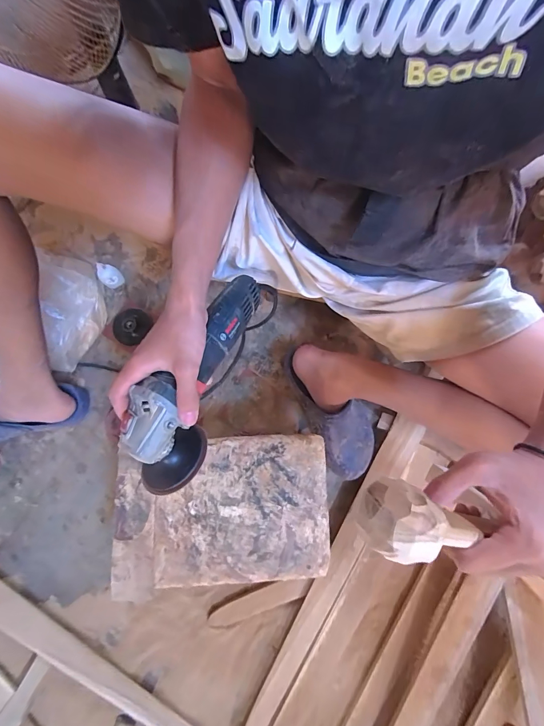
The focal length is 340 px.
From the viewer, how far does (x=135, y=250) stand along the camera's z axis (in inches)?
30.93

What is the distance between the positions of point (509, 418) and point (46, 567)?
84.6 cm

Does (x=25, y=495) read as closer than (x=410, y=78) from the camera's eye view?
No

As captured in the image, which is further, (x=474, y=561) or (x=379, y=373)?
(x=379, y=373)

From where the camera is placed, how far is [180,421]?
1.241 ft

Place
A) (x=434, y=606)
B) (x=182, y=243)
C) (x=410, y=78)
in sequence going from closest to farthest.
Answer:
(x=410, y=78) < (x=182, y=243) < (x=434, y=606)

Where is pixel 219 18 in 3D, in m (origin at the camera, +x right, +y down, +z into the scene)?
(-0.034, -0.225, 0.221)

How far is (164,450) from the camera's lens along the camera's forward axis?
0.392 meters

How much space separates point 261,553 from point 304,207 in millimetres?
484

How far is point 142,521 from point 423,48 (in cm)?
59.7

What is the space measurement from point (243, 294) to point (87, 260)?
0.515 metres

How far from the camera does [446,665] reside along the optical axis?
0.574 meters

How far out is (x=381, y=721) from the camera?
585 mm

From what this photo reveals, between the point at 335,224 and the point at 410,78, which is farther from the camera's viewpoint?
the point at 335,224

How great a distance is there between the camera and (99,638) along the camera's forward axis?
2.023 feet

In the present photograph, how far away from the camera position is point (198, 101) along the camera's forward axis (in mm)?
366

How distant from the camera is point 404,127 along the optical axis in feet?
0.813

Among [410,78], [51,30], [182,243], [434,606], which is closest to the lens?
[410,78]

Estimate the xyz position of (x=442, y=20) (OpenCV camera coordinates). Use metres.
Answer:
(0.091, -0.183, 0.180)

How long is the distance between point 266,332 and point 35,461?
55.0cm

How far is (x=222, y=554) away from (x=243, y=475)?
0.118 m

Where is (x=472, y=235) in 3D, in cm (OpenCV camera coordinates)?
(23.6, -15.0, 39.8)

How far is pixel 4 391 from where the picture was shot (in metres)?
0.598
